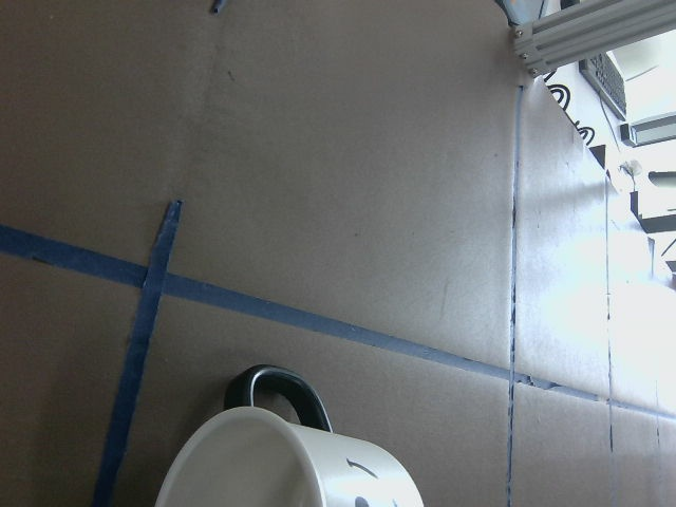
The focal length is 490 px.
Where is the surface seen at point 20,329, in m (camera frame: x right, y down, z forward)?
(-0.117, 0.027, 0.180)

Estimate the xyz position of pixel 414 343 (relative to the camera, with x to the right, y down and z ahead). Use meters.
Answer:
(0.058, 0.066, 0.374)

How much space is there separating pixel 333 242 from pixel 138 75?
0.146 metres

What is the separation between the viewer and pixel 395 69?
0.392 meters

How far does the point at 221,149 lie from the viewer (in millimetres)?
256

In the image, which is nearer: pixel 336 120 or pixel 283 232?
pixel 283 232

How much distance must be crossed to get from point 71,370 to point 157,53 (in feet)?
0.487

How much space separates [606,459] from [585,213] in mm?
376

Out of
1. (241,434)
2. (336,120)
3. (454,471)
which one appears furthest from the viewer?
(454,471)

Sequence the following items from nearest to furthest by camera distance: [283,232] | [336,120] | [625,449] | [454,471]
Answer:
[283,232] → [336,120] → [454,471] → [625,449]

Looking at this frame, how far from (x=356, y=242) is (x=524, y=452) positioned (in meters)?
0.329

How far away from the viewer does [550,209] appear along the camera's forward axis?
0.647 m

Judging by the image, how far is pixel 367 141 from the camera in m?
0.353

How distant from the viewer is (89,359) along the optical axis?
19.7 centimetres

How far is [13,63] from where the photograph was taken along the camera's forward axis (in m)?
0.187

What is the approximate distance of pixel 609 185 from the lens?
922 mm

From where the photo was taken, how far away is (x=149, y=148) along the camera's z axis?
226 mm

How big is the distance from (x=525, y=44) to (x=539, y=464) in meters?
0.482

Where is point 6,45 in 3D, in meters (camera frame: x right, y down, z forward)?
(-0.126, -0.080, 0.186)

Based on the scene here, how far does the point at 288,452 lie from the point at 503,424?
334 millimetres

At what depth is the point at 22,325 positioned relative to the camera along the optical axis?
180mm

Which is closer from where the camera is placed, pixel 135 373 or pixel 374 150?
pixel 135 373

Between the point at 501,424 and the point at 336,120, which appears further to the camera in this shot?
the point at 501,424
